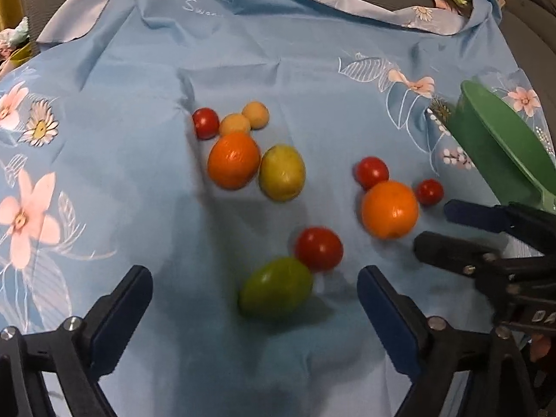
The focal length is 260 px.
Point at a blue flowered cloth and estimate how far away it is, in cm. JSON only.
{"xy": [79, 179], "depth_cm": 18.4}
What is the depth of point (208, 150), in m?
0.222
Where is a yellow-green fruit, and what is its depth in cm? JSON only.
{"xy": [282, 169], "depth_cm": 18.6}
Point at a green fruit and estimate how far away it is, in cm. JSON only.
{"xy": [280, 285], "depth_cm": 13.8}
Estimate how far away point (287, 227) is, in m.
0.192
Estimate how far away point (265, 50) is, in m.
0.307
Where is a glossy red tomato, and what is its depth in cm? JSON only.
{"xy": [318, 251], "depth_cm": 15.8}
